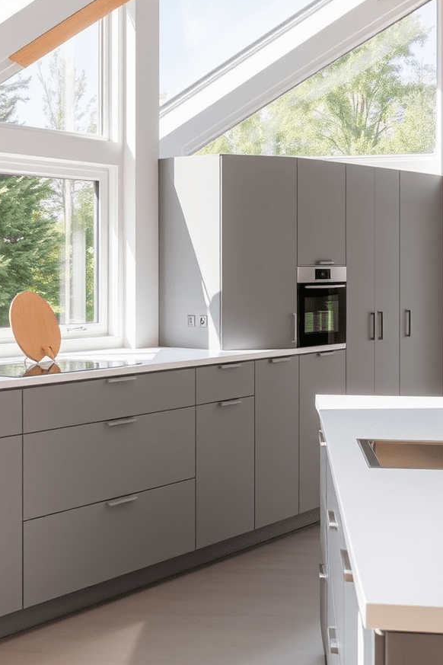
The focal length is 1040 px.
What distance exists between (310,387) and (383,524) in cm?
353

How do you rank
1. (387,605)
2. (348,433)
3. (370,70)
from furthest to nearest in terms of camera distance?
(370,70)
(348,433)
(387,605)

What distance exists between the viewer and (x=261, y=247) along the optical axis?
16.9ft

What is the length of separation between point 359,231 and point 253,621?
2.63 metres

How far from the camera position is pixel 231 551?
4.73 metres

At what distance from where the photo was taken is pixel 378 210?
5.86 m

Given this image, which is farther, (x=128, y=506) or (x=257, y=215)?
(x=257, y=215)

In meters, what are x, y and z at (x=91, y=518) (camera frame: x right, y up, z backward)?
(-0.49, -0.70, -3.89)

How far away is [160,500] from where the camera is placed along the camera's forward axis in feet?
13.9

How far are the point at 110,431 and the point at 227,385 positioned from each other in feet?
2.69

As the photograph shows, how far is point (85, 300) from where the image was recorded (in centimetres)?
508

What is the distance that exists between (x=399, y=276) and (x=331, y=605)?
3567 mm

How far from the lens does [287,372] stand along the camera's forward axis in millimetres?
5062

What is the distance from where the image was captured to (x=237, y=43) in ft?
19.1

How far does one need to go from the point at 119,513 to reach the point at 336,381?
1.83 m

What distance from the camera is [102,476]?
393 cm

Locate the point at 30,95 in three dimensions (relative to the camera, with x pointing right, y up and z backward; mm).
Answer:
(-869, 1074, -4701)

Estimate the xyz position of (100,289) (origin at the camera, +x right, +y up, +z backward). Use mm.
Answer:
(-606, 213, -5170)

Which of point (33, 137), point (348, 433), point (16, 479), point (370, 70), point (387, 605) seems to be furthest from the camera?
point (370, 70)

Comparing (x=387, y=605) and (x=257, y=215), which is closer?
(x=387, y=605)

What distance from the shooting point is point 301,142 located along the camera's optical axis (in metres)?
6.31

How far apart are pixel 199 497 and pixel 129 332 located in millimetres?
1076

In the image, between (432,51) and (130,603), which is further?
(432,51)
